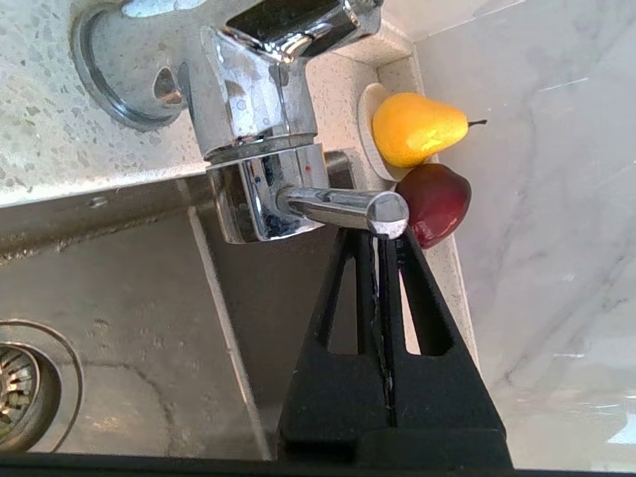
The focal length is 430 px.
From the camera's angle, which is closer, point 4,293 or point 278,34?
point 278,34

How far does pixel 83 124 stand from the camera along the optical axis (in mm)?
178

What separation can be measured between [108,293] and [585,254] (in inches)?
19.90

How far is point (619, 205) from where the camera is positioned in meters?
0.45

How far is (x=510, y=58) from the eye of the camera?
461mm

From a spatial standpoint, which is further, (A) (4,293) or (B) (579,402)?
(B) (579,402)

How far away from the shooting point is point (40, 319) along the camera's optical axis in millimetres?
350

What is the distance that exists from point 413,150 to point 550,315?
0.871ft

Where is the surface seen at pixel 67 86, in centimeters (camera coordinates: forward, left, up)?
(17.6, 10.1, 6.2)

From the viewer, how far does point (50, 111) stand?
0.17 m

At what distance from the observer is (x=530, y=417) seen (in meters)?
0.54

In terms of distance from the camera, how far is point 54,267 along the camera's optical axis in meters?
0.37

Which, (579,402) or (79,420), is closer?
(79,420)

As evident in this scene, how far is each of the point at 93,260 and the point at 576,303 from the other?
519 millimetres

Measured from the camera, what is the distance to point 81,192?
17.3 centimetres

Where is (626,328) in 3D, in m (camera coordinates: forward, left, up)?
(0.467, -0.348, -0.102)

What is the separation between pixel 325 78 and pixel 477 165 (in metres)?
0.22
